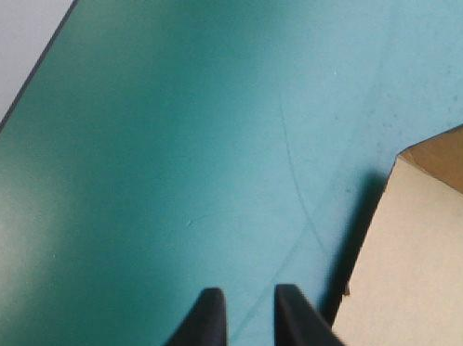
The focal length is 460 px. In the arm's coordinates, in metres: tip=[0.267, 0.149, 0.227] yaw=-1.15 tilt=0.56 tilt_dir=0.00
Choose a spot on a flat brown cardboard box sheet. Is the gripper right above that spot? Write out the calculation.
Flat brown cardboard box sheet: at (434, 307)
Where the gripper would land: (182, 292)
Gap right in the picture ~ 0.166 m
Gap up in the picture ~ -0.016 m
Picture right, in the arm's axes = (cos(yaw), sin(yaw)) = (cos(-1.15), sin(-1.15)) = (0.408, -0.913)
Picture up, in the arm's axes = (-sin(yaw), cos(yaw)) = (0.913, 0.408)
Move = gap right * picture right + gap up * picture up = 0.166 * (0.408, -0.913) + (-0.016) * (0.913, 0.408) = (0.053, -0.158) m
New position = tip + move = (0.267, 0.149) + (0.053, -0.158) = (0.320, -0.009) m
Distance to move = sqrt(0.053**2 + (-0.158)**2) = 0.167 m
Lined up (within 0.02 m)? 0.167 >= 0.02, so no
